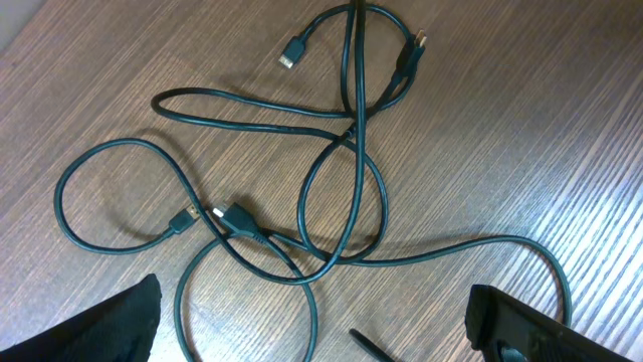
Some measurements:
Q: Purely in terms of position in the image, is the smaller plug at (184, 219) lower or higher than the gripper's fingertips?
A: higher
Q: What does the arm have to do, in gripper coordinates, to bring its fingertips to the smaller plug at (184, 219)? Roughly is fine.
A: 5 in left, 3 in down, 7 in forward
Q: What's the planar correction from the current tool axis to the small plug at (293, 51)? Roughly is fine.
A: 1 in left, 2 in up
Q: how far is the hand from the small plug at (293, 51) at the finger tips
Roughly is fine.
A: 10 in
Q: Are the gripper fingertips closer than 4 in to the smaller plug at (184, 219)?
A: no
